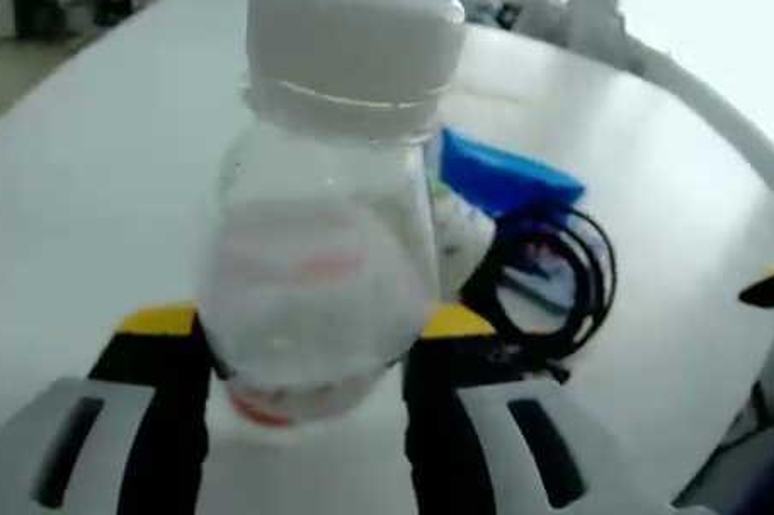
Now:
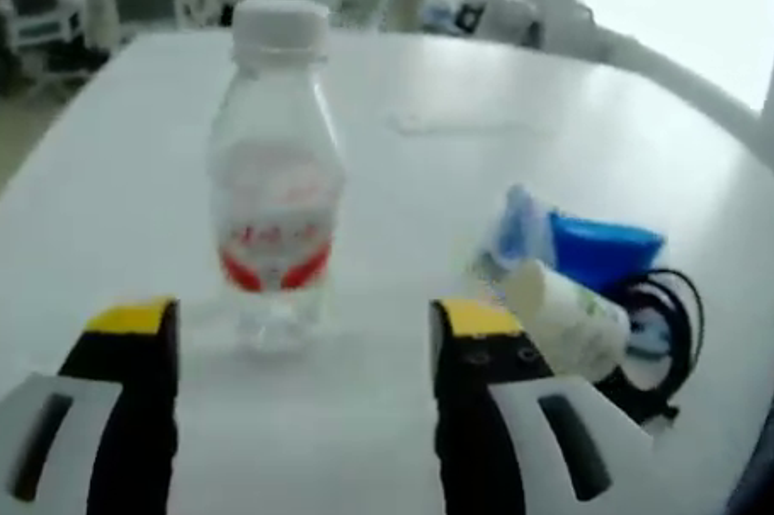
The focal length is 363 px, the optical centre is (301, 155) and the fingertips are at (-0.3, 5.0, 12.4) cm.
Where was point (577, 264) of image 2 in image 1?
[471, 186]
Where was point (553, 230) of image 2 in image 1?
[444, 144]
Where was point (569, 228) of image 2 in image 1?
[464, 149]
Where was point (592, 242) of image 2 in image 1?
[491, 169]
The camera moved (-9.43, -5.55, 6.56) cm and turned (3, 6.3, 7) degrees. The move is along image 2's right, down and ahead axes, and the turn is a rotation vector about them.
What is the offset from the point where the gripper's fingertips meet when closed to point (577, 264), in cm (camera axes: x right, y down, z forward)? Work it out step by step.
Same point in image 1: (471, 186)
Lens distortion: too large to triangulate
Estimated depth ~ 19.4 cm
Right of the camera ~ 19.7 cm
Down from the camera ~ 7.8 cm
From the fingertips = (right, down, depth) - fingertips = (19.7, 7.8, 19.4) - (-0.3, 5.0, 12.4) = (20.0, 2.8, 7.0) cm
Between the fingers? no
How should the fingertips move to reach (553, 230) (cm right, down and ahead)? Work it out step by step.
Same point in image 1: (444, 144)
Lens distortion: too large to triangulate
Estimated depth ~ 20.2 cm
Right of the camera ~ 17.4 cm
Down from the camera ~ 5.2 cm
From the fingertips = (right, down, depth) - fingertips = (17.4, 5.2, 20.2) - (-0.3, 5.0, 12.4) = (17.7, 0.2, 7.8) cm
Between the fingers? no
